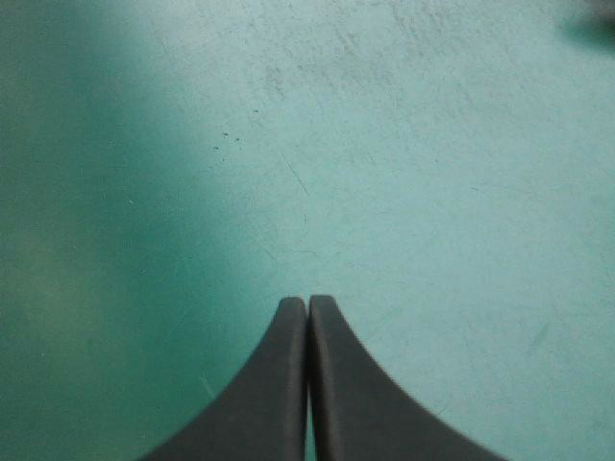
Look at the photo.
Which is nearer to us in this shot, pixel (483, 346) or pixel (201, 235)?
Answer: pixel (483, 346)
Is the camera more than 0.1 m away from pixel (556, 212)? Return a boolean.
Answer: true
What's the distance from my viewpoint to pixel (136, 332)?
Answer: 0.290 m
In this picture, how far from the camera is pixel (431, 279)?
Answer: 0.291 m
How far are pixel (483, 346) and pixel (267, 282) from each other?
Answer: 0.131 m
